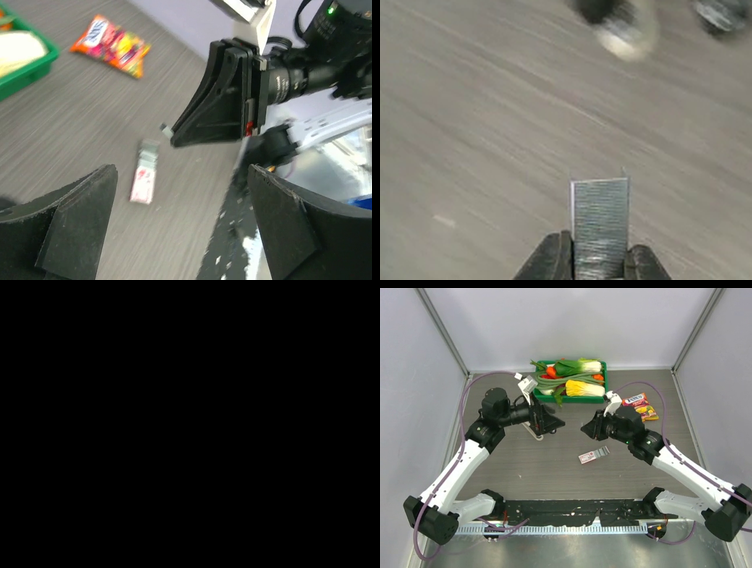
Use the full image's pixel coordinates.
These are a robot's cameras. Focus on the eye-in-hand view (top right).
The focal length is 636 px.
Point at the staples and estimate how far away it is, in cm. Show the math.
Location: (600, 225)
Edges: (571, 229), (628, 229)
Apparent size = 628 − 571 = 57 px
True size ≈ 1.3 cm
Distance from the camera = focal length × true size / apparent size = 636 × 1.3 / 57 = 14.5 cm
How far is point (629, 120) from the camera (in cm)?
41.6
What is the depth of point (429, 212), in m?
0.494
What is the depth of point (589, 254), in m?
0.140
